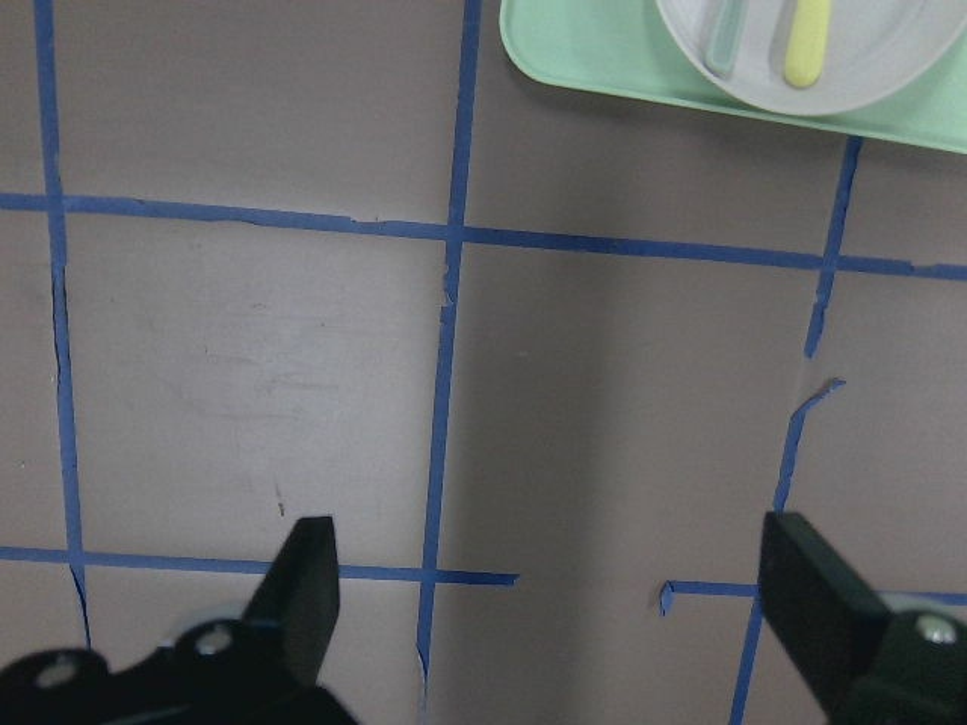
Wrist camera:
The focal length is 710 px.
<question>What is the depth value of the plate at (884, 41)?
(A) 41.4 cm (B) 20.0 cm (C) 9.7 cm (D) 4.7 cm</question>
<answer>A</answer>
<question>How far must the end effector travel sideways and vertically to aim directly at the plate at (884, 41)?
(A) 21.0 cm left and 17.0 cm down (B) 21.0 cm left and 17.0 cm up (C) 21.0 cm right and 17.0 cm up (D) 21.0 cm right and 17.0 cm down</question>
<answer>C</answer>
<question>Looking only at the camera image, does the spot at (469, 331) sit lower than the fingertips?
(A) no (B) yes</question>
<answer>A</answer>
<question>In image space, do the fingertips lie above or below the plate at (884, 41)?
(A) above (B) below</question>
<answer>B</answer>
